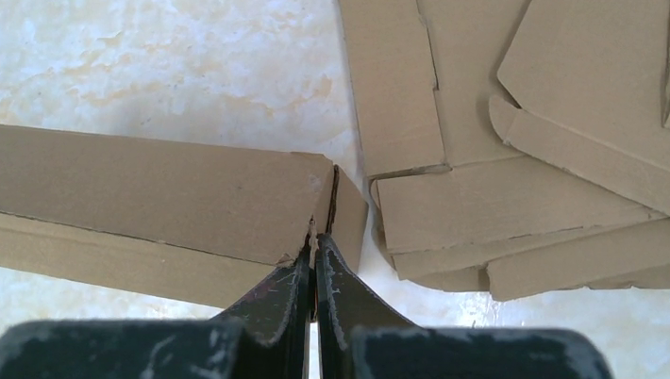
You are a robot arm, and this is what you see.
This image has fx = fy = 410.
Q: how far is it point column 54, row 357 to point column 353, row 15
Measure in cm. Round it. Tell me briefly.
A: 33 cm
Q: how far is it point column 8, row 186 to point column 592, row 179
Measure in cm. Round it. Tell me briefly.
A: 33 cm
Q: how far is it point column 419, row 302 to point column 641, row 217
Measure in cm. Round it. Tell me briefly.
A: 17 cm
